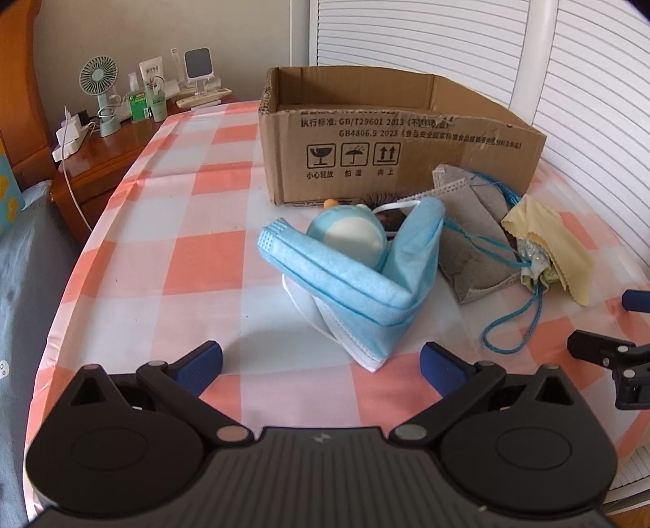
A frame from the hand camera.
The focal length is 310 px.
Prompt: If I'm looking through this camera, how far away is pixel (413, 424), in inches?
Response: around 2.4 inches

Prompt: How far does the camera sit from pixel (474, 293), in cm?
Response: around 16.3 centimeters

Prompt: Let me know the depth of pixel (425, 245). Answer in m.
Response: around 0.134 meters

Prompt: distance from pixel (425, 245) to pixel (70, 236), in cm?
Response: around 67.5 centimeters

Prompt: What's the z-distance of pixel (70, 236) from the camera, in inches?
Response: around 18.7 inches

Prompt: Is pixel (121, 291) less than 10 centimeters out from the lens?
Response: nope

